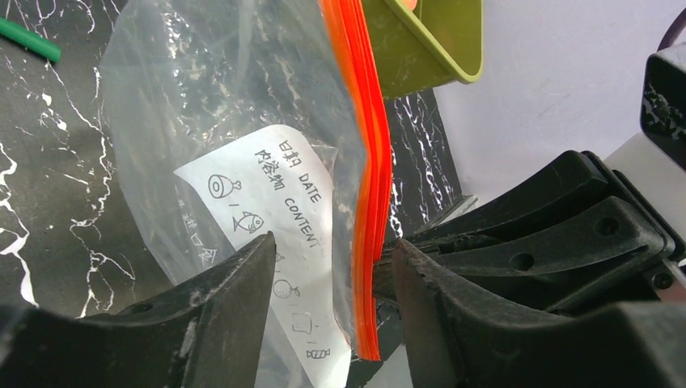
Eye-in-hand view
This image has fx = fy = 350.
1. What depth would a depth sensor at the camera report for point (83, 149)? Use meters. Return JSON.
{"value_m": 0.283}
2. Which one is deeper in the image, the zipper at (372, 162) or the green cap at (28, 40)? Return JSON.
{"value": "green cap"}
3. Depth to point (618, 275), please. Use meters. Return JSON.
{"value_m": 0.130}
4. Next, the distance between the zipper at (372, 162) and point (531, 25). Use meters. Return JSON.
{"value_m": 0.658}
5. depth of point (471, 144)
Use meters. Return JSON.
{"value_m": 0.762}
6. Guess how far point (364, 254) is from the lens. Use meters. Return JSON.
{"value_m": 0.157}
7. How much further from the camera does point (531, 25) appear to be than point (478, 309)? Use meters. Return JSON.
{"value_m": 0.550}
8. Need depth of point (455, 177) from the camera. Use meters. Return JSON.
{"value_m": 0.756}
